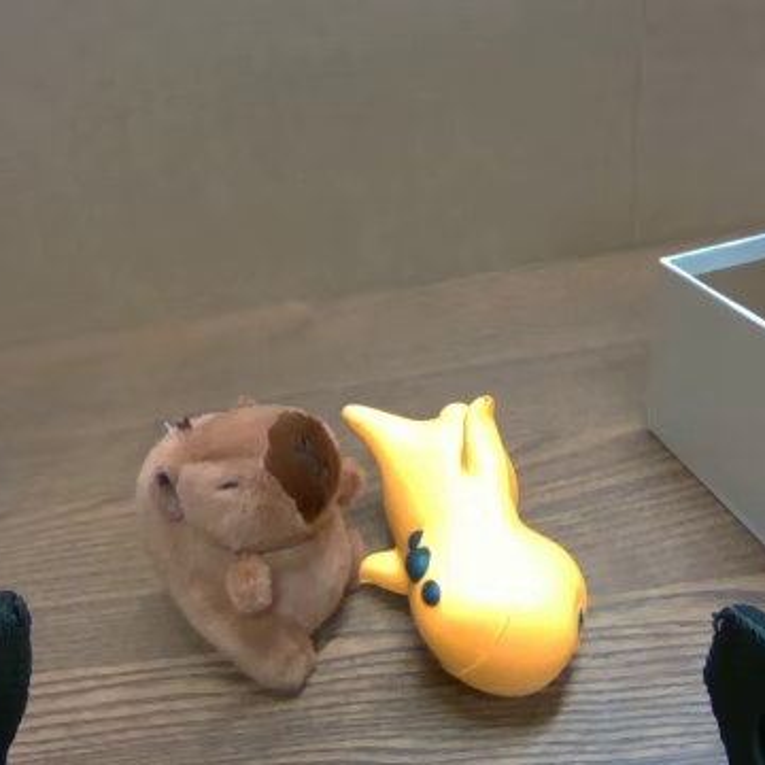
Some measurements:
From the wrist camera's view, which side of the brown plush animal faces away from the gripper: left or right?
left
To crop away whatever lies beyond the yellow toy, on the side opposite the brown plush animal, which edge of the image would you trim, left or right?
right
